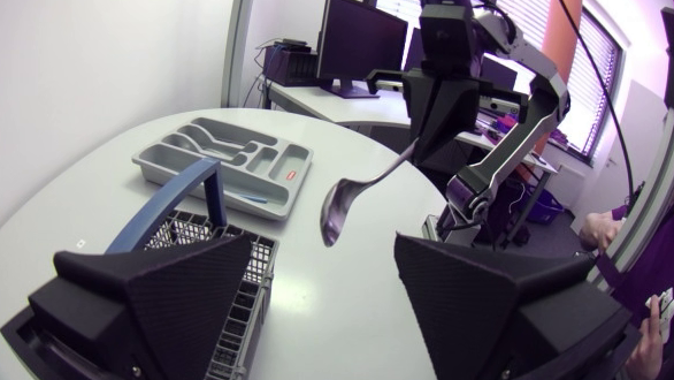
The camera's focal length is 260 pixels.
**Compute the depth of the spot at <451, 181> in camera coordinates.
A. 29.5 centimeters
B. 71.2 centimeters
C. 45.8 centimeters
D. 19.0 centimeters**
C

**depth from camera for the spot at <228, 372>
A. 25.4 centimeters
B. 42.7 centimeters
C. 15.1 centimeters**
C

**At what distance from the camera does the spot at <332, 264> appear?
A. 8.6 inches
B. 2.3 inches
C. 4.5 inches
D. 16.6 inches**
D

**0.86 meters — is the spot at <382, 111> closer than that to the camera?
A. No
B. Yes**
A

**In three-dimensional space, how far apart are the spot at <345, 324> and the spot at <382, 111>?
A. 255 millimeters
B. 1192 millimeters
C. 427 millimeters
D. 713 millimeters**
B

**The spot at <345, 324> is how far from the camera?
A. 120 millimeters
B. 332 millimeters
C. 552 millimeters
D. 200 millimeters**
B

